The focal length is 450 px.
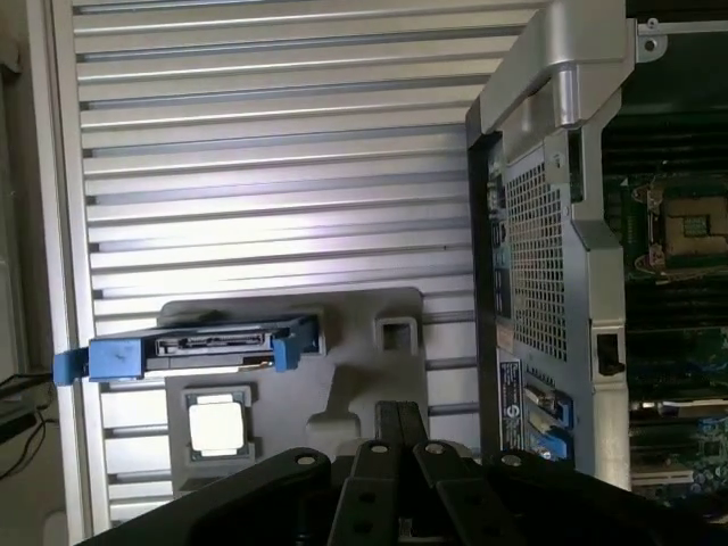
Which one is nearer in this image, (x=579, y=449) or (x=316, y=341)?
(x=579, y=449)

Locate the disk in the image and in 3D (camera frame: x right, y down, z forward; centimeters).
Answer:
[199,348], at (-8.1, 3.5, 22.1)

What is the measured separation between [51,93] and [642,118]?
1.609 ft

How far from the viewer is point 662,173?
358 millimetres

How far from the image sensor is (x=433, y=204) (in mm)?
373

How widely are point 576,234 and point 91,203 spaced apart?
37.2 cm

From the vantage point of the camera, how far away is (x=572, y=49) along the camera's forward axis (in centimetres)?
20.8

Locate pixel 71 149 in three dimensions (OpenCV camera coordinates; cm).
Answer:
(-24.7, -10.9, 37.4)

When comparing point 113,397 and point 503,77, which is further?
point 113,397

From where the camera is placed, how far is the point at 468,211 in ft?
1.225

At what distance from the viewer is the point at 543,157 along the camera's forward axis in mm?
248

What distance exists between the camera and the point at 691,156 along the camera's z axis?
35.7 centimetres

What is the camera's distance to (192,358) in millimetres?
220

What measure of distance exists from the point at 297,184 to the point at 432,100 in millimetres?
132

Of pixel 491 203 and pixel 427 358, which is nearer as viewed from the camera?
pixel 491 203

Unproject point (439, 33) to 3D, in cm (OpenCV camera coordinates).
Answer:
(6.3, -20.4, 37.0)

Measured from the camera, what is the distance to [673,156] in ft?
1.170

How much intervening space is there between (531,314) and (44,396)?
1390 millimetres
